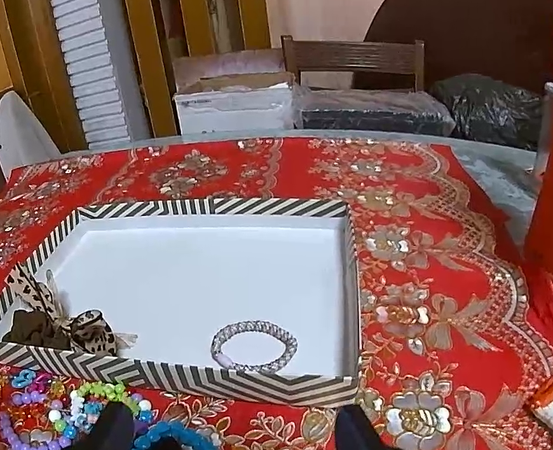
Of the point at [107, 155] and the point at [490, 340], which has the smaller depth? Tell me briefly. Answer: The point at [490, 340] is closer.
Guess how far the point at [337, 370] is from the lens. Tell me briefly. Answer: 267 mm from the camera.
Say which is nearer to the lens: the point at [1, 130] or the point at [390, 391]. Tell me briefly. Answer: The point at [390, 391], by the look of it.
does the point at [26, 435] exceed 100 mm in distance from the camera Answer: Yes
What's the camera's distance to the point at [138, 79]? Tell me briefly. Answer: I'd estimate 1333 mm.
